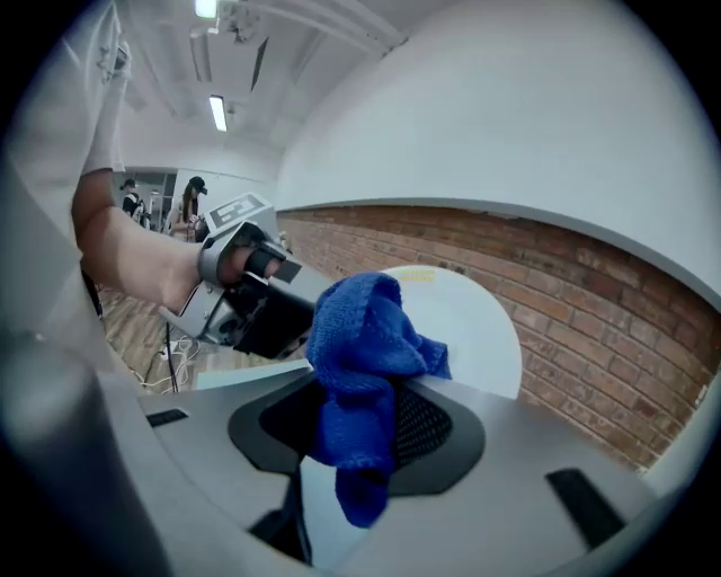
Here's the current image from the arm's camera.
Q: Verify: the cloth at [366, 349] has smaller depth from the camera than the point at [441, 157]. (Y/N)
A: Y
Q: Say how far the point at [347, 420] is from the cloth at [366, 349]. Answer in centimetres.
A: Somewhere around 3.8 cm.
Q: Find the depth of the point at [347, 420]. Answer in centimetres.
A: Depth: 7.2 cm.
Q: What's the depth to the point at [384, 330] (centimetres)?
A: It's roughly 8.3 cm from the lens.
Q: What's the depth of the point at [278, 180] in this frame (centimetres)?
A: It's roughly 342.4 cm from the lens.
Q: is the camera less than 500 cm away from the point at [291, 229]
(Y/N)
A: Y
